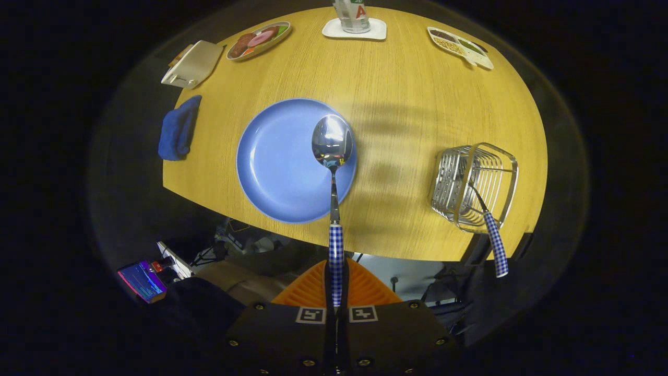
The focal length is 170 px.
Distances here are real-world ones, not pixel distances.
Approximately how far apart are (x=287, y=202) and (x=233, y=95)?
31.6cm

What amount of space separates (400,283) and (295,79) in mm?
1308

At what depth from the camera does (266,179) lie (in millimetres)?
268

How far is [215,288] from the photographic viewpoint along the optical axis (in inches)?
7.59

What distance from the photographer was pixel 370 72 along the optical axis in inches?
8.43

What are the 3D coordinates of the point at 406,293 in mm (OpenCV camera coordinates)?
(495, 822, 972)

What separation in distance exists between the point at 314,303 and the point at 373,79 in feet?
1.075

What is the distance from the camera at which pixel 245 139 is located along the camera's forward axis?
9.30 inches

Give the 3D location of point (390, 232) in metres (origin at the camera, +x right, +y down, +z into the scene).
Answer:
(0.081, 0.067, 0.250)

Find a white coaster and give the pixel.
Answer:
[376,31]

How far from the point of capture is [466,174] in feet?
0.428

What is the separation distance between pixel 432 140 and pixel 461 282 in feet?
3.588

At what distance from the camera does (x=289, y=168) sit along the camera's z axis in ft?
0.858

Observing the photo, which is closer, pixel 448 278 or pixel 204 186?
pixel 204 186

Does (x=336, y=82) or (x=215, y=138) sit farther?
(x=215, y=138)

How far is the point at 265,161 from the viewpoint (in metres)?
0.264

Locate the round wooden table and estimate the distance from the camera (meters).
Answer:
[417,105], 0.211 meters

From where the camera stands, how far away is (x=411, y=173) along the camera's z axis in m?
0.232
